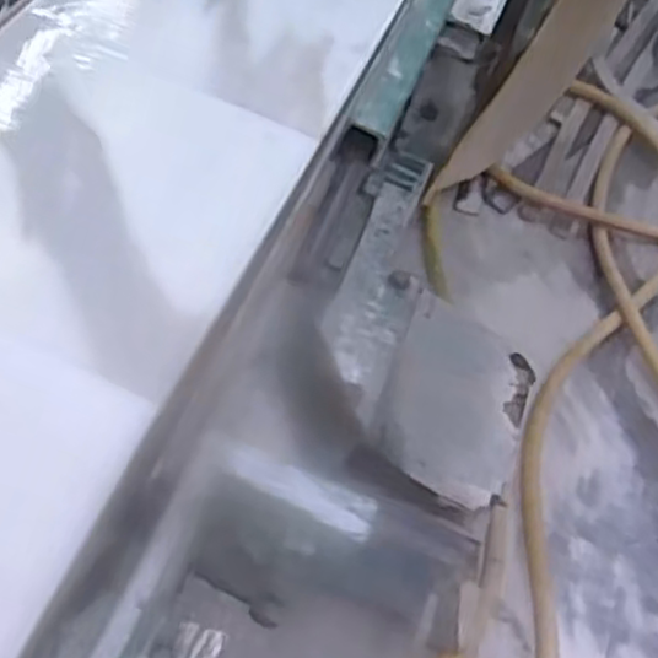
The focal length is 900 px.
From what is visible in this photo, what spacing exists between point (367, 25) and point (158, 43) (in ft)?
0.689

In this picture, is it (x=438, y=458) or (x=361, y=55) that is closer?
(x=361, y=55)

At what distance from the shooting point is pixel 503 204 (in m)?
1.824

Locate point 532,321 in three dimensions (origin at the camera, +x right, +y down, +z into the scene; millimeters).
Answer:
(367, -18, 1667)

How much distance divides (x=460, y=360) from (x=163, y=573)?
64.7cm

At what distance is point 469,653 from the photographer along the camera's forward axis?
4.364ft

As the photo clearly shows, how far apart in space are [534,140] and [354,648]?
111.8cm

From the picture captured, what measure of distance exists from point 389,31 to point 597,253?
3.456 ft

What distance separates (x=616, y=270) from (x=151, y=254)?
1295mm

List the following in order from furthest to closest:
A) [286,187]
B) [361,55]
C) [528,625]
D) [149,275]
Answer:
[528,625], [361,55], [286,187], [149,275]

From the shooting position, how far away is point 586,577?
1.451 metres

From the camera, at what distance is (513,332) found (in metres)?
1.637

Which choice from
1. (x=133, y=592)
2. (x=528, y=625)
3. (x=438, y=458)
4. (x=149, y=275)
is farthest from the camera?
(x=528, y=625)

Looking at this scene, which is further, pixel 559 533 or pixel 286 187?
pixel 559 533

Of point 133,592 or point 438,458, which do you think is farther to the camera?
point 438,458

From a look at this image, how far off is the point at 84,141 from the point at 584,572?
1079 millimetres

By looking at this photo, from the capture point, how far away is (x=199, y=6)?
829 millimetres

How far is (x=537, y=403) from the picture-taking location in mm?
1593

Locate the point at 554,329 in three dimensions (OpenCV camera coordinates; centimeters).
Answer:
(40.8, -0.2, 167.6)

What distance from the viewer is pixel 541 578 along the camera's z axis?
1423mm

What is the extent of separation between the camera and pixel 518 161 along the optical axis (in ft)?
6.169

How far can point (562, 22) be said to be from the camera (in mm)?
1373

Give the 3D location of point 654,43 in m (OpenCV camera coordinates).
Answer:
(0.786, -0.692, 2.176)
